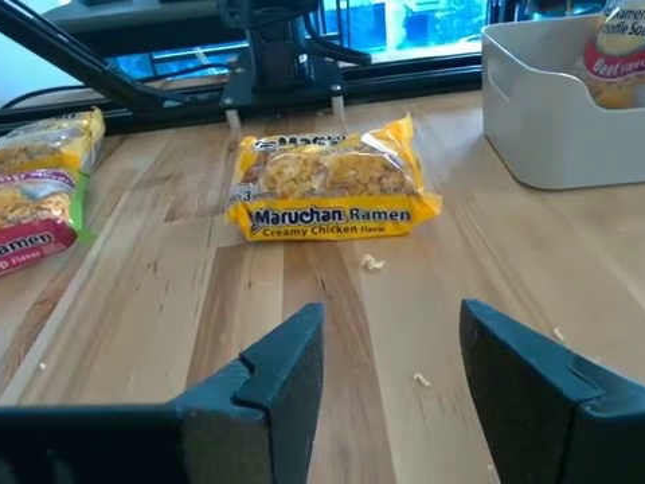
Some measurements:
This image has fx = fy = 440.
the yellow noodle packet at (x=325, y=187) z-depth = 26.0 centimetres
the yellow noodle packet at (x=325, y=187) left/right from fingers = 2.9 centimetres left
